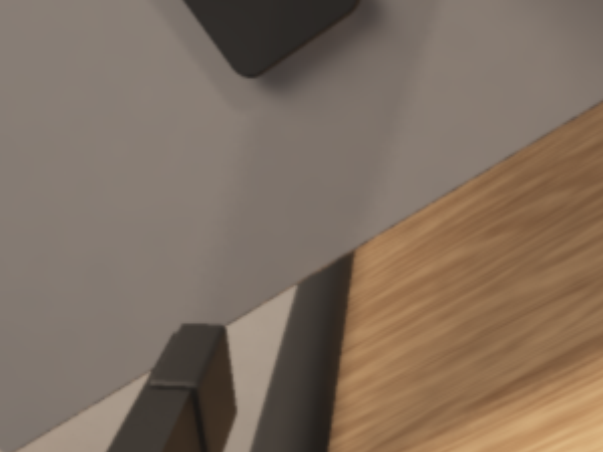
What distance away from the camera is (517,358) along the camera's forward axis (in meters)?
0.634

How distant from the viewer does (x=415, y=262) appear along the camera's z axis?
98.6 cm

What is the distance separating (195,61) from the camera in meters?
0.326

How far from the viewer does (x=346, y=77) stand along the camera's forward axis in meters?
0.318

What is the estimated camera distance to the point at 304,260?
1.192ft
